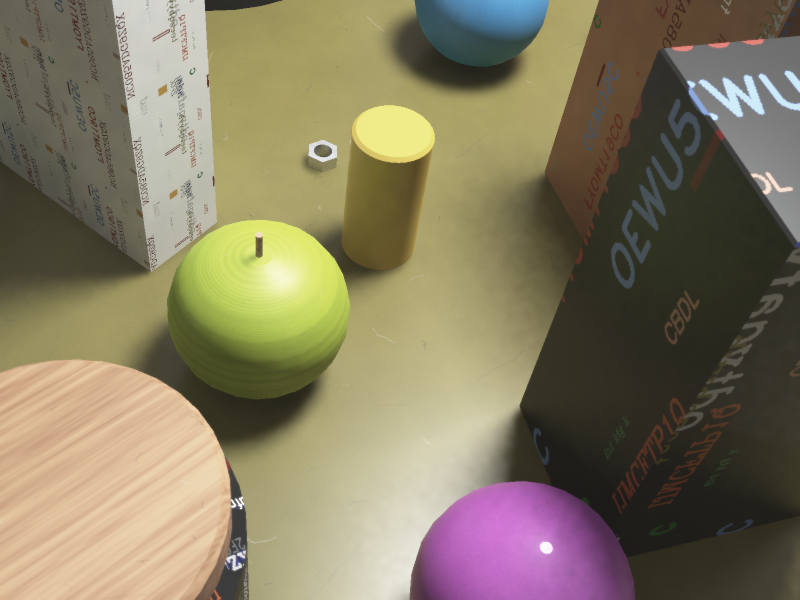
What is the distance between the camera and the cylinder at (386, 186)?
36.4 cm.
The nut at (324, 151) — depth?
44.2 cm.
Checking: how far is the point at (227, 447) from my camera right now?
34.5 cm.
Can you see whether the point at (242, 593) or the point at (214, 329) is farther from the camera?
The point at (214, 329).
Is the point at (621, 182) in front of the point at (150, 257), as seen from the camera? Yes or no?
Yes.
depth from camera for the point at (579, 541)
26.6 cm.
Give an estimate of the distance between the nut at (324, 151) and the cylinder at (386, 186).
8.7 cm.
If I drew a straight line from the point at (579, 541) to the point at (227, 447), how long would it be?
13.8 cm.
